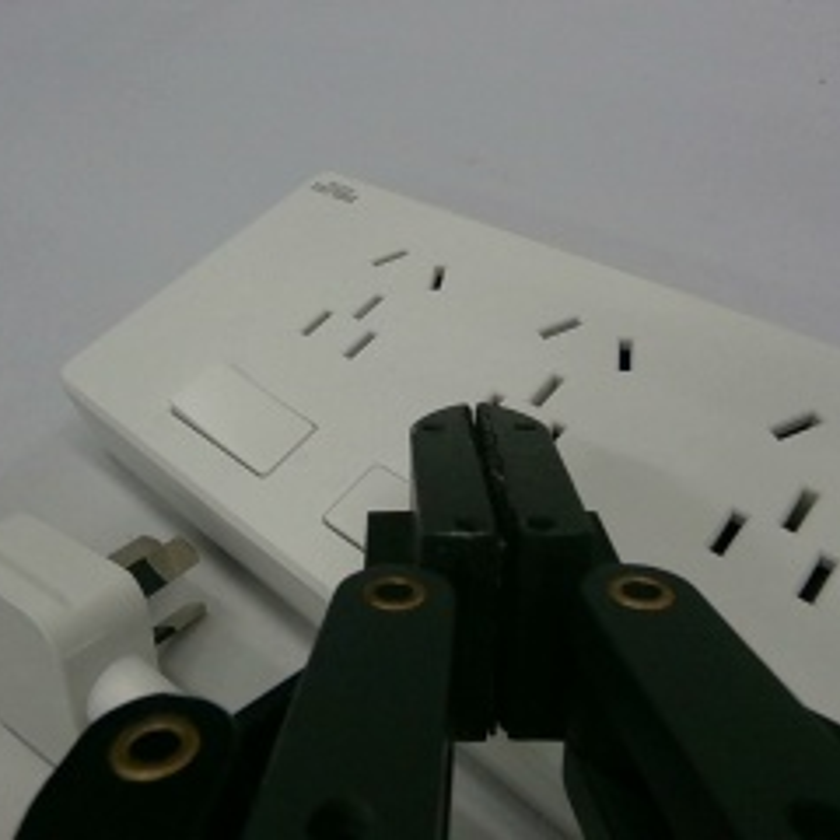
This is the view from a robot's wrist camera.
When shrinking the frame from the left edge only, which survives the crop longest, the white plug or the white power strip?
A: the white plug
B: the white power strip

B

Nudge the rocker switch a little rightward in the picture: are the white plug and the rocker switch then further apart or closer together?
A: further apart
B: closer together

A

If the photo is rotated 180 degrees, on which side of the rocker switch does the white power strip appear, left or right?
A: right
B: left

B

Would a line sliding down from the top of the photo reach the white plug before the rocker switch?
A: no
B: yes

A

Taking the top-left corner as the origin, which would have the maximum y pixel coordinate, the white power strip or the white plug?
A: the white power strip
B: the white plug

B

